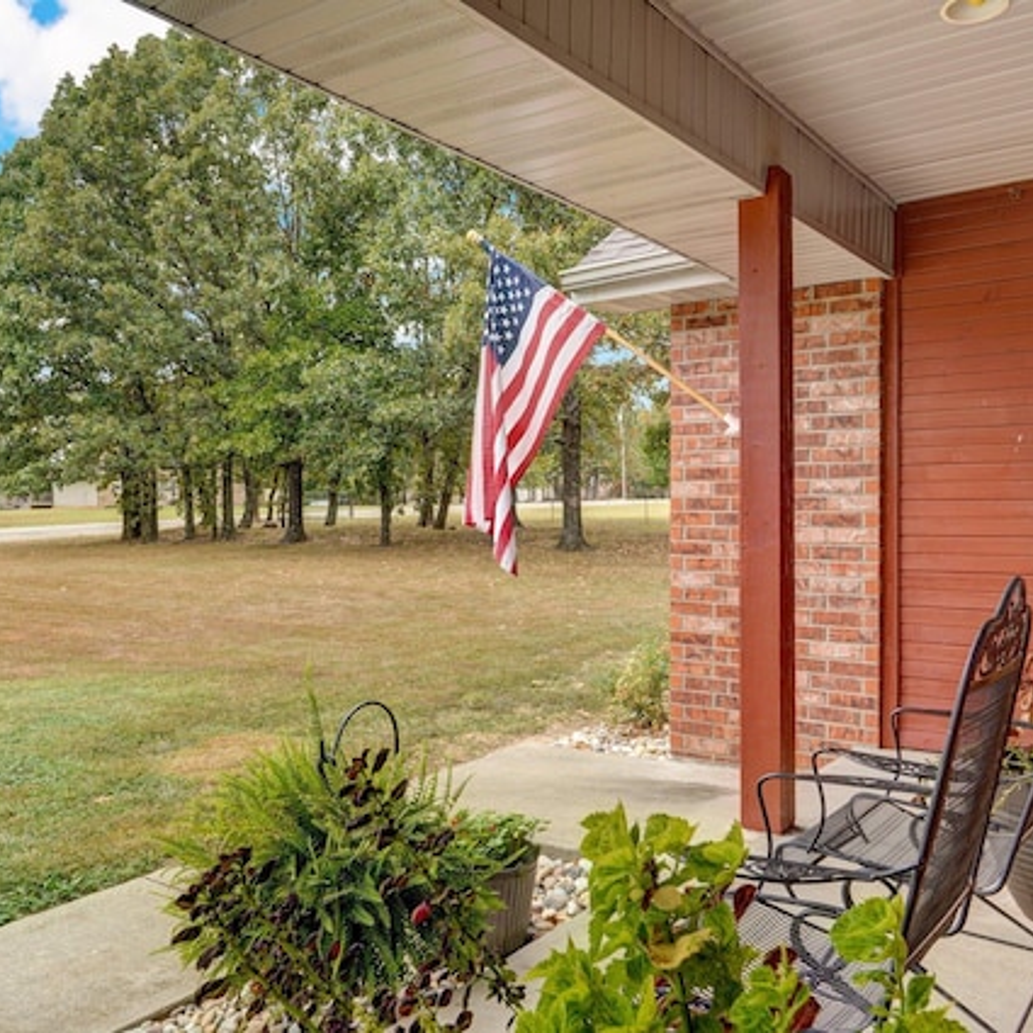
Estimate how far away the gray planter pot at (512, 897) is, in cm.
269.3
